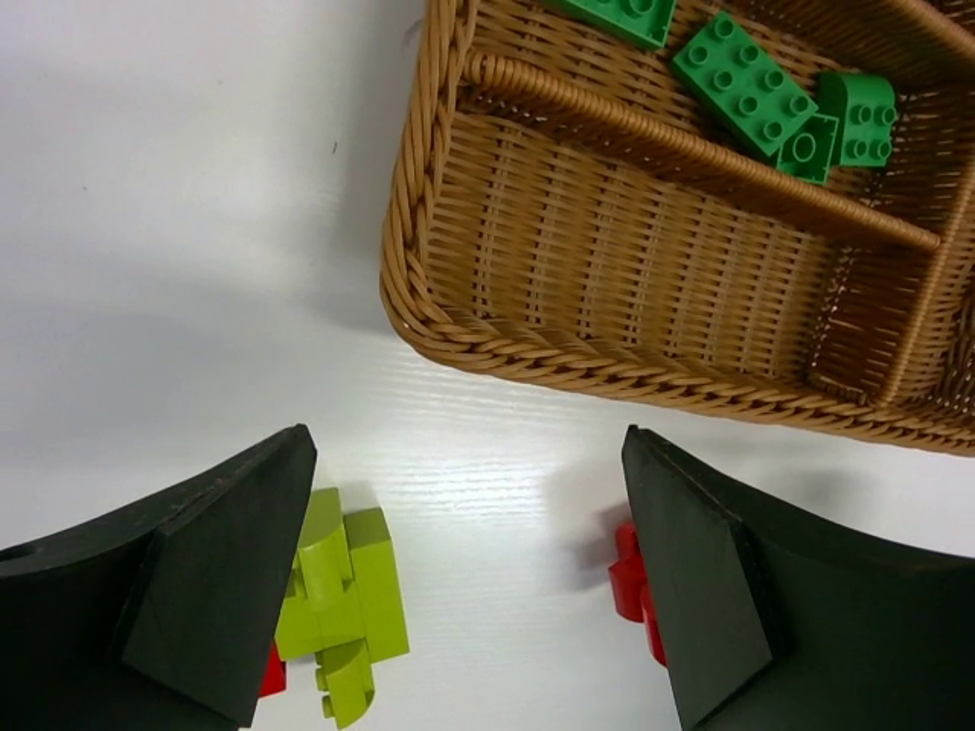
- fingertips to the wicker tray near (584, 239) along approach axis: 14.9 cm
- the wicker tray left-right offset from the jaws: Right by 5.2 cm
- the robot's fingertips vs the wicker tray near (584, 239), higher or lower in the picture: Lower
